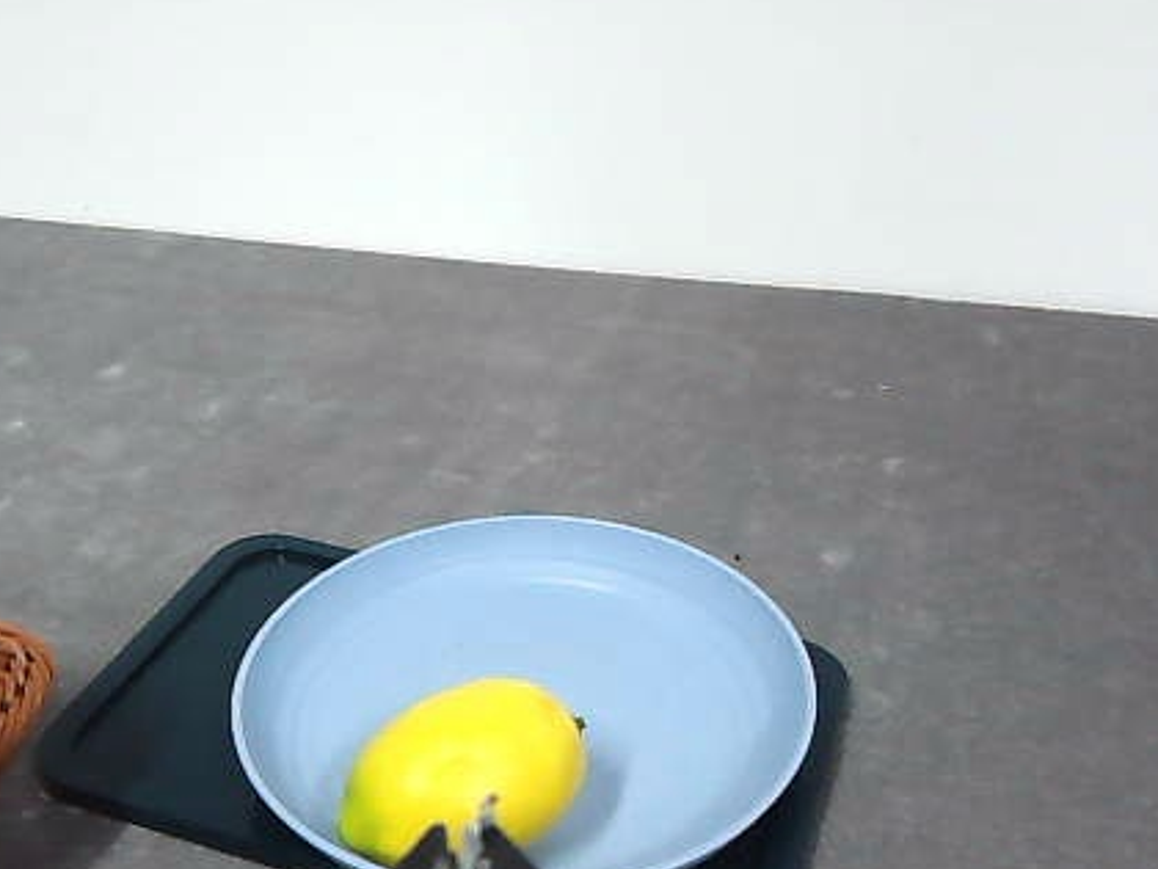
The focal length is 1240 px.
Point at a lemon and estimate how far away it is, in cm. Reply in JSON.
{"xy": [461, 765], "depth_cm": 36.5}
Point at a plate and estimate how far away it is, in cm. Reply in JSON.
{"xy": [665, 652], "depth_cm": 46.4}
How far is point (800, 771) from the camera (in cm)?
42.5
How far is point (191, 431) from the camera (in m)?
0.649
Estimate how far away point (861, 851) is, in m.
0.404
